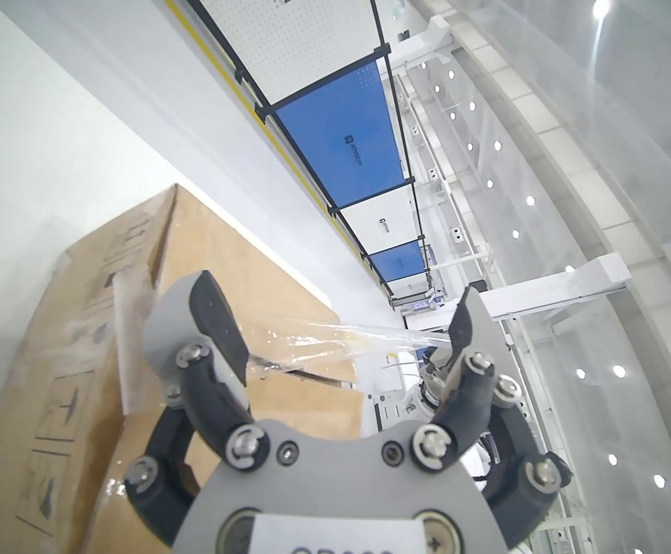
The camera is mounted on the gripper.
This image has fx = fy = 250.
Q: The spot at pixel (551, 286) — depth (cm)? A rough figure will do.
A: The estimated depth of the spot at pixel (551, 286) from the camera is 575 cm.
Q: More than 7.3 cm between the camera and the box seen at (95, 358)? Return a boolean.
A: True
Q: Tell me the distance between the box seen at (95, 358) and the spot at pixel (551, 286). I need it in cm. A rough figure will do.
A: Between the box seen at (95, 358) and the spot at pixel (551, 286), the distance is 759 cm.
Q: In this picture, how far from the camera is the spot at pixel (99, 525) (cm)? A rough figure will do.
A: The spot at pixel (99, 525) is at a depth of 9 cm.
